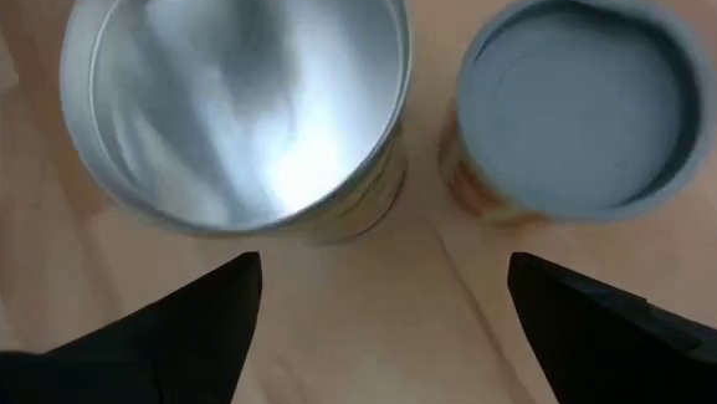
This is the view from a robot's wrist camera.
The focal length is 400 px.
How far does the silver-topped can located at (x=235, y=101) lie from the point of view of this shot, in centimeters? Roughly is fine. Somewhere near 7 cm.
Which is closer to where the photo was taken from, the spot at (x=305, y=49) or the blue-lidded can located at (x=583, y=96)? The spot at (x=305, y=49), I think.
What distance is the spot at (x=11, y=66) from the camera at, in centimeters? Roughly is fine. About 19 cm.
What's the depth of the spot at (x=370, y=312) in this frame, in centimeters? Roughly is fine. I'd estimate 16 cm.
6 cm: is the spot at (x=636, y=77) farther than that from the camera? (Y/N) Y
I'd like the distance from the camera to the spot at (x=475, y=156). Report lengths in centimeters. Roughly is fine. Depth: 11 cm.
